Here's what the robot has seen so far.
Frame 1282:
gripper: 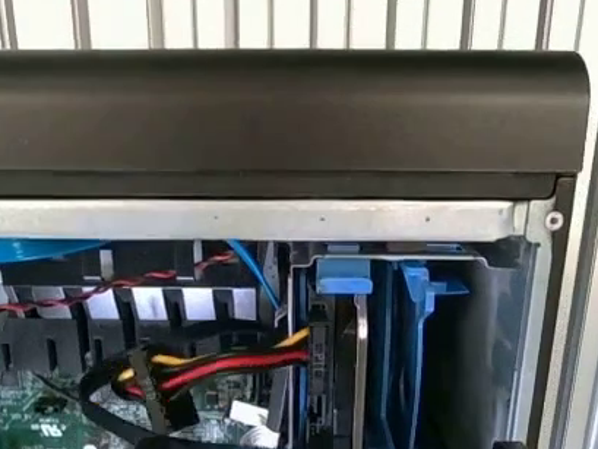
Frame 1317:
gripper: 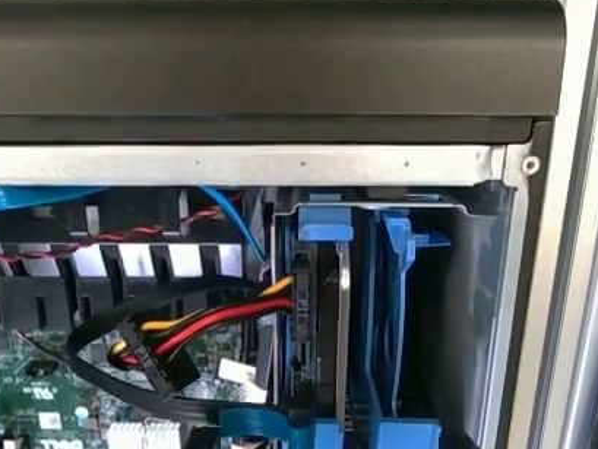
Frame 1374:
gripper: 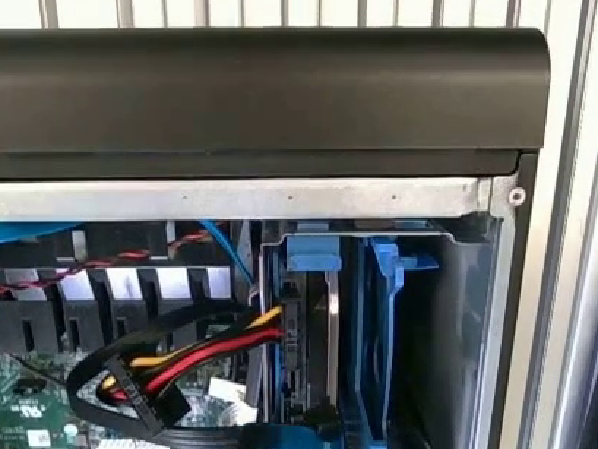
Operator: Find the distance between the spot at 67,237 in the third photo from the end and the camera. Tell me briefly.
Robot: Approximately 0.157 m.
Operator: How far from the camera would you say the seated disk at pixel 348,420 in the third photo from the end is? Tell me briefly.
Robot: Close to 0.188 m.
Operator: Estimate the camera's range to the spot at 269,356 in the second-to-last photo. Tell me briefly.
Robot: Estimated at 0.259 m.
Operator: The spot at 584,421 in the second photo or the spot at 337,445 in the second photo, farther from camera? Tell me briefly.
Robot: the spot at 584,421 in the second photo
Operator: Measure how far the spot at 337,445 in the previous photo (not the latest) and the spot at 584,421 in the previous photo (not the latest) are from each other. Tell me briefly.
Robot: Around 0.262 m.
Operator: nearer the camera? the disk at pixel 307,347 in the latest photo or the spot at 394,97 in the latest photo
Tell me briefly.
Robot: The spot at 394,97 in the latest photo, it seems.
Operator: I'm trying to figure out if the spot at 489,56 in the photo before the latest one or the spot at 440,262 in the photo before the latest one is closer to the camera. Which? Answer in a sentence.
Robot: The spot at 489,56 in the photo before the latest one is nearer the lens.
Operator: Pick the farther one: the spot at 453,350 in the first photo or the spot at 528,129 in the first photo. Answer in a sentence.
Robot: That's the spot at 453,350 in the first photo.
